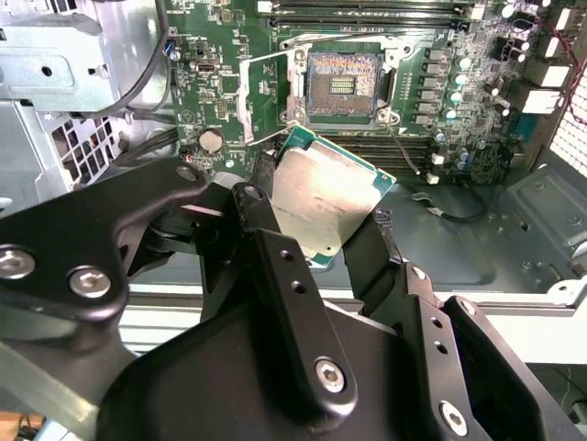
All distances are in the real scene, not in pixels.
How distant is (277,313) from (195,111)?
0.909 feet

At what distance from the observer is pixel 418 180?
0.343 metres

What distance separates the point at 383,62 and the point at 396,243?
0.142 metres

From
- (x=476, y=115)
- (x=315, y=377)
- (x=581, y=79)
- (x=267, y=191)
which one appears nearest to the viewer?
(x=315, y=377)

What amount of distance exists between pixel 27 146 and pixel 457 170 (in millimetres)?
348

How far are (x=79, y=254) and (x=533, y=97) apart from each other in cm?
31.6

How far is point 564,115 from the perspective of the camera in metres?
0.268

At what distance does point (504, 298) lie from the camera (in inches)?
8.91

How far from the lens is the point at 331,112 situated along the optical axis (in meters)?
0.307

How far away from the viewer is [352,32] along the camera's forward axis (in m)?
0.272

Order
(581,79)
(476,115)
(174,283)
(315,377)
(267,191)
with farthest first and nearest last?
(476,115) → (581,79) → (174,283) → (267,191) → (315,377)

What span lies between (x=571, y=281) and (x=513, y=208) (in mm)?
83

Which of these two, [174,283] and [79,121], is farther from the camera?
[79,121]

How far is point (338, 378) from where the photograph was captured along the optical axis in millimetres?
64

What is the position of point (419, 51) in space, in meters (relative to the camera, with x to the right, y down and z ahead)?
(0.099, -0.129, 0.279)

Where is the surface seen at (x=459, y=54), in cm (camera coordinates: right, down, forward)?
(13.1, -12.8, 28.0)

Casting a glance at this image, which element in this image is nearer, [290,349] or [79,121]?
[290,349]

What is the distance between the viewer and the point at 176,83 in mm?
296

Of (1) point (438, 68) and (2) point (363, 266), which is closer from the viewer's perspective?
(2) point (363, 266)

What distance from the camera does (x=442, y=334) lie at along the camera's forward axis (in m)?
0.088

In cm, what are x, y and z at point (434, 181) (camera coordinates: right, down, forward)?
(12.8, -3.3, 32.5)

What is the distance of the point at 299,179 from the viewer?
5.57 inches

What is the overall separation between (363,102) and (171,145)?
18.3 cm
